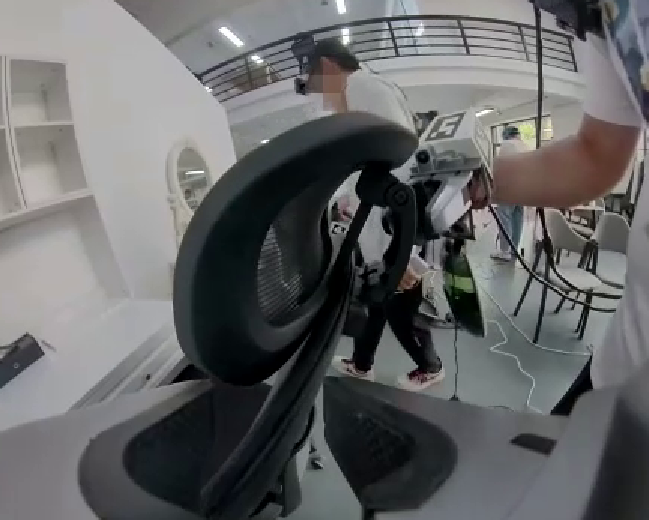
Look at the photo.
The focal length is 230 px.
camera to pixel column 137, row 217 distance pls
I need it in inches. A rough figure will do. About 43 inches from the camera.
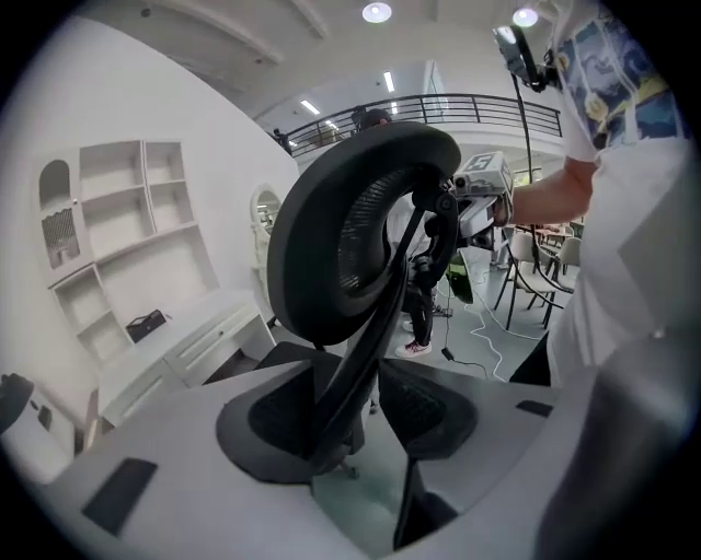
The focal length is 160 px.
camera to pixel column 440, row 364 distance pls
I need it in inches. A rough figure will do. About 43 inches from the camera.
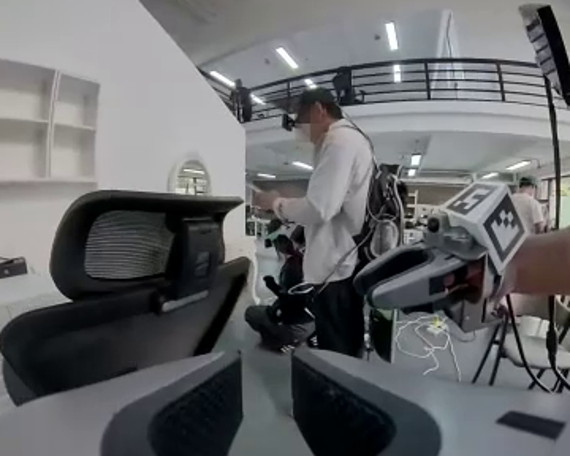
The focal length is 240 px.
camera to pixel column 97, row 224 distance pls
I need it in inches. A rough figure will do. About 11 inches from the camera.
